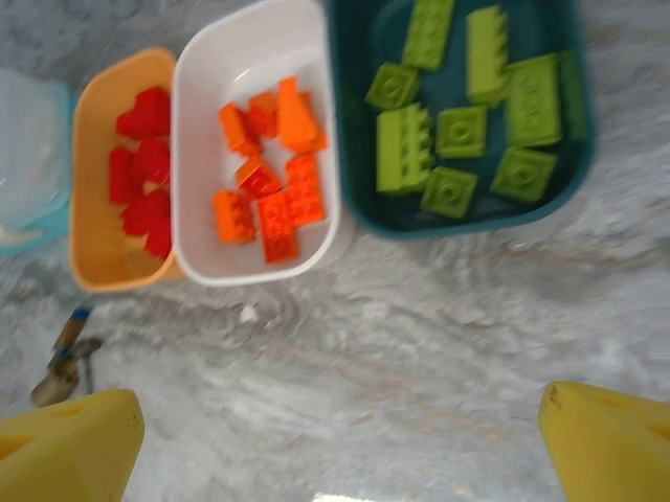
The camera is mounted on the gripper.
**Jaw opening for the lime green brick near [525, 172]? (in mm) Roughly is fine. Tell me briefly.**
The lime green brick near [525, 172]: about 33 millimeters.

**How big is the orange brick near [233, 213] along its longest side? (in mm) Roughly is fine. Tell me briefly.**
Approximately 51 millimeters.

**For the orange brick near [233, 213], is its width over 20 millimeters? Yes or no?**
yes

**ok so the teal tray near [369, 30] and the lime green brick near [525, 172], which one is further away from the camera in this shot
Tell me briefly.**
Looks like the teal tray.

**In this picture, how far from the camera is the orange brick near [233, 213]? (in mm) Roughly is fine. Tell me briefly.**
381 millimeters.

